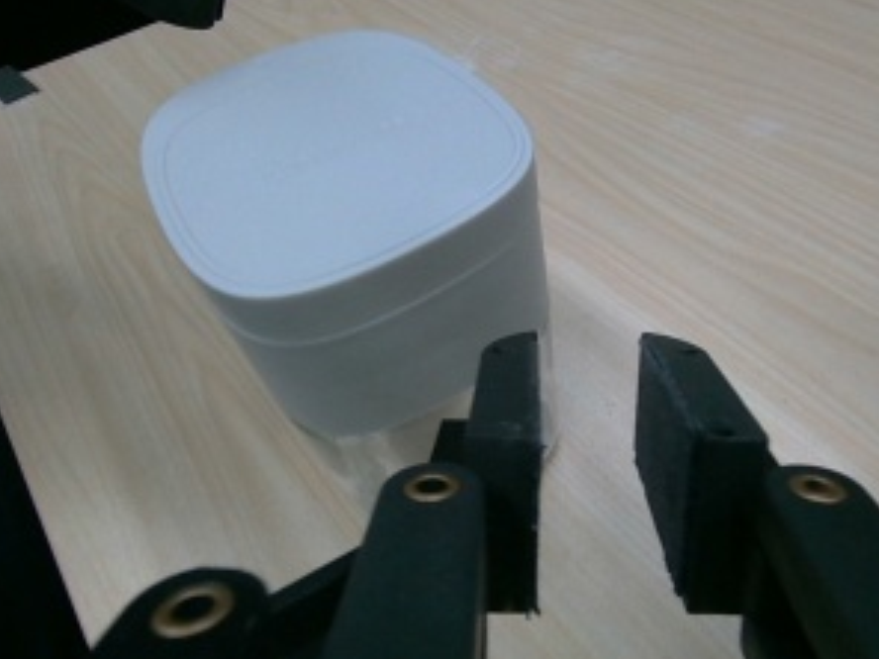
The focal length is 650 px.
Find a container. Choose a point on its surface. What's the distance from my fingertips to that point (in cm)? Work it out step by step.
Where the fingertips would meet: at (584, 384), depth ≈ 11.2 cm
Container: at (354, 233), depth ≈ 11.7 cm
Ahead = object depth − fingertip depth = 11.7 − 11.2 = 0.5 cm
Right of the fingertips ≈ -4.1 cm
Down from the fingertips ≈ -2.7 cm
Distance = √(ahead² + right² + down²) = √(0.5² + (-4.1)² + (-2.7)²) = 4.9 cm
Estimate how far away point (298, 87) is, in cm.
14.8
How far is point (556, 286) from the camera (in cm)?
26.0
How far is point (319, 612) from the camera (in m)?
0.07
